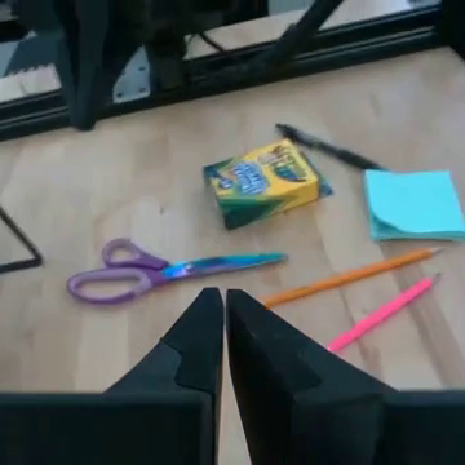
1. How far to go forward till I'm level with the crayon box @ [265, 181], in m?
0.313 meters along the approach axis.
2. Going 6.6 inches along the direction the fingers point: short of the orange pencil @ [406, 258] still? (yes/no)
Yes
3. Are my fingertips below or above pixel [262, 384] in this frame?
The fingertips appear above pixel [262, 384] in the frame.
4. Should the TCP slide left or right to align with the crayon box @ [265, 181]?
The crayon box @ [265, 181]? right.
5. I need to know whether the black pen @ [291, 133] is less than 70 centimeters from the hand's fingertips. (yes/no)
Yes
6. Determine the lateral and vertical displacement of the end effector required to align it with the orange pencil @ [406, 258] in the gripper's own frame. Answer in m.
You'd move 0.179 meters right and 0.086 meters down.
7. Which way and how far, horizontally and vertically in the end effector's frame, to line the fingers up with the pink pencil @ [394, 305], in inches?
Go 6.2 inches right and 4.4 inches down.
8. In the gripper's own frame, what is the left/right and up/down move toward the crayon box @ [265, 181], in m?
Move the gripper 0.067 meters right and 0.035 meters down.
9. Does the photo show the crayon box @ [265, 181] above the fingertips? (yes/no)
Yes.
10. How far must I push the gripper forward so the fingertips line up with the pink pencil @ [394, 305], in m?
About 0.203 meters.
